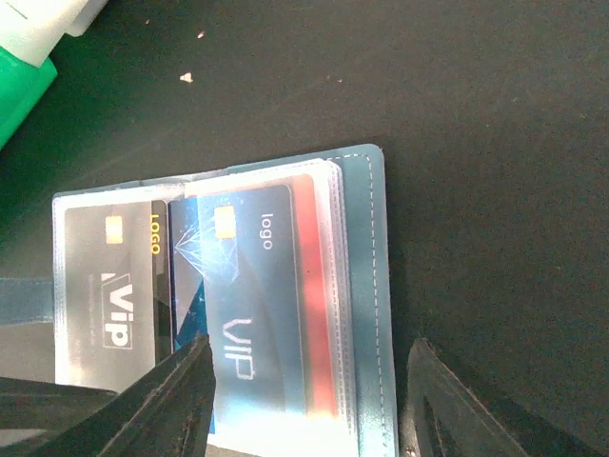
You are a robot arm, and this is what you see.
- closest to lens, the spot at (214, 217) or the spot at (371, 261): the spot at (371, 261)
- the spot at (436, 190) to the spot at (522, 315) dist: 43 mm
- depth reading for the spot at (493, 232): 107 mm
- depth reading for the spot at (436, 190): 113 mm
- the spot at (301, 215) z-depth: 116 mm
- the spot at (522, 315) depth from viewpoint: 103 mm
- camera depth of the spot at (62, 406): 102 mm
